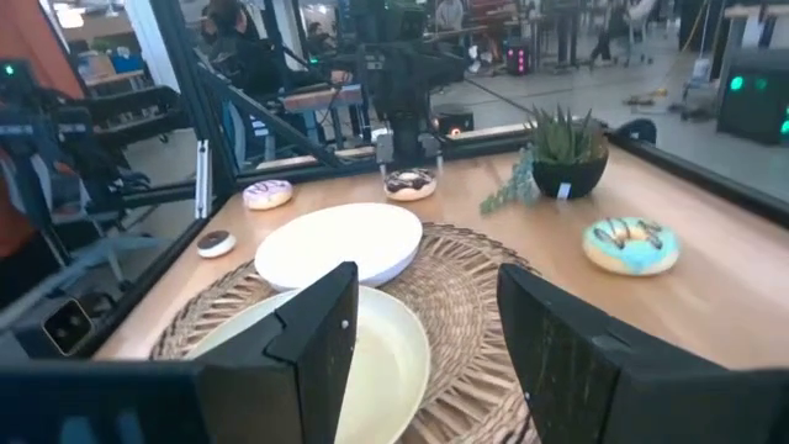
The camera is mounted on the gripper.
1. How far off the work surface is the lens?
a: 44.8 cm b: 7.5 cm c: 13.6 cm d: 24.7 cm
d
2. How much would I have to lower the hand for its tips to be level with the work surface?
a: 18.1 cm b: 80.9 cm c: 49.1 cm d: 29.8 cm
a
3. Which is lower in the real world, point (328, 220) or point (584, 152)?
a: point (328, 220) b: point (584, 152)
a
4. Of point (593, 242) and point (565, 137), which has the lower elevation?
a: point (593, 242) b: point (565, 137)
a
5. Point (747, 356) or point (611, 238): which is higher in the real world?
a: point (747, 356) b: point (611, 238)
b
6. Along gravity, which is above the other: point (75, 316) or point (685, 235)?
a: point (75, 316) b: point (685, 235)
a
